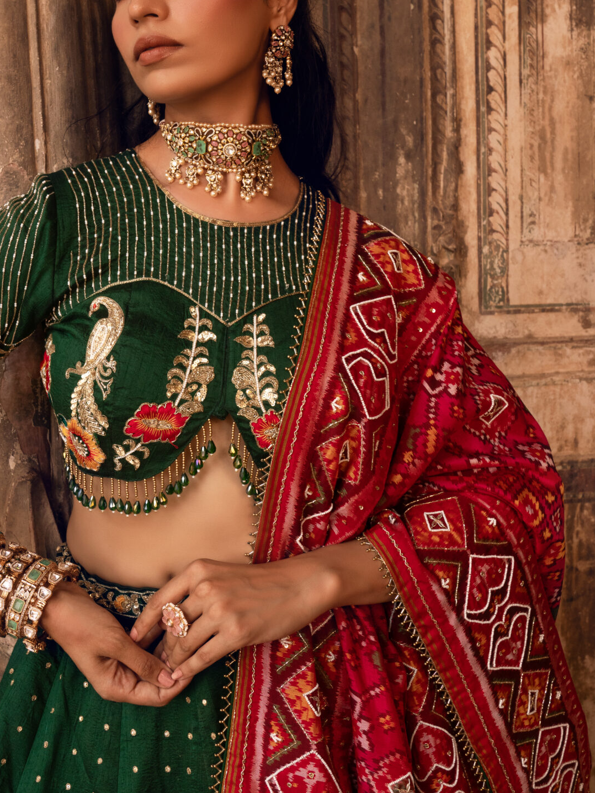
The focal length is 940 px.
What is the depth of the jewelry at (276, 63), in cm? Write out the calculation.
Opposite edges: (280, 26), (277, 93)
Physical size ≈ 6.2 cm
Size in the image = √((280 − 277)² + (93 − 26)²) = 67 px
Distance from the camera = focal length × physical size ÷ size in the image = 940 × 6.2 ÷ 67 = 87.0 cm
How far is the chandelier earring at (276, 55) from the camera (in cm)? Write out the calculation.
Opposite edges: (280, 25), (278, 94)
Physical size ≈ 6.3 cm
Size in the image = √((280 − 278)² + (94 − 25)²) = 69 px
Distance from the camera = focal length × physical size ÷ size in the image = 940 × 6.3 ÷ 69 = 85.8 cm
